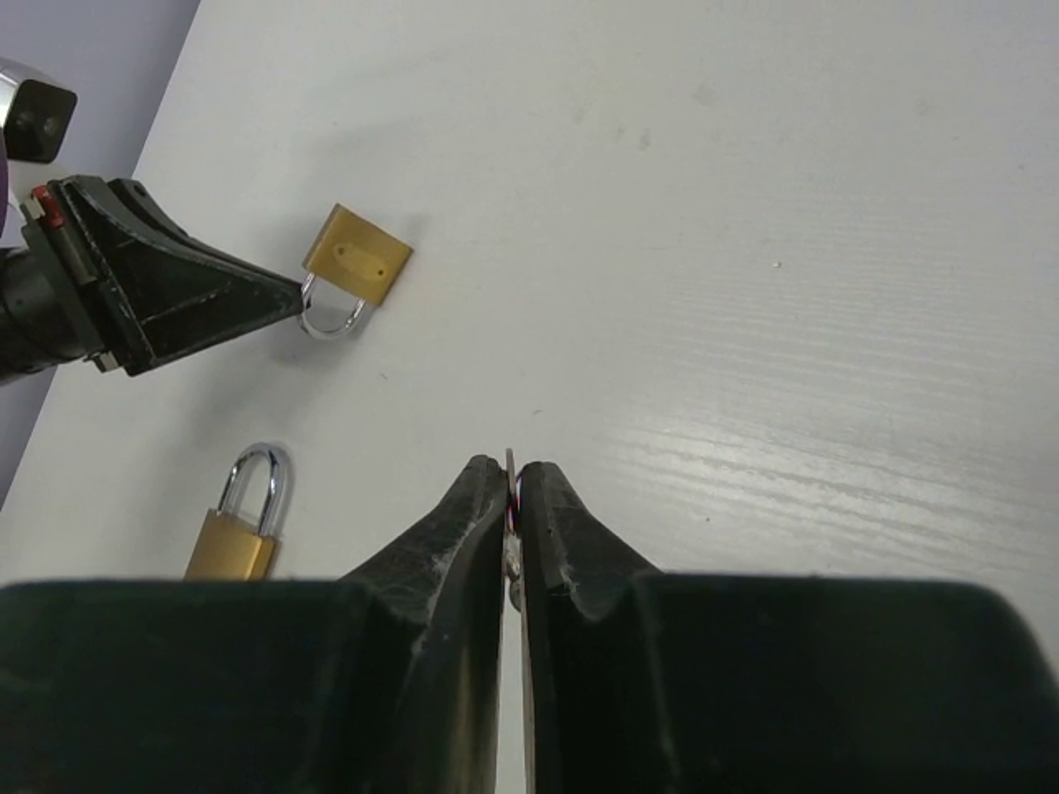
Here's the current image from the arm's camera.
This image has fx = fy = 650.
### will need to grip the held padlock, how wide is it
Around 46 millimetres, I'd say.

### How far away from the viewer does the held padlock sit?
The held padlock sits about 356 millimetres away.

